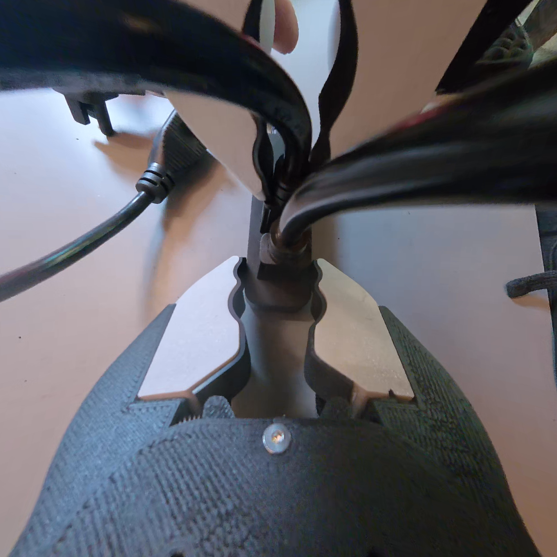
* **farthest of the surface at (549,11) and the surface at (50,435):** The surface at (549,11)
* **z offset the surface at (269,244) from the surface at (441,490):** 5.8 centimeters
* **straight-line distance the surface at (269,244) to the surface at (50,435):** 15.3 centimeters
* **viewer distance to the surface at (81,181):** 16.3 centimeters
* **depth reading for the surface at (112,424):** 5.6 centimeters
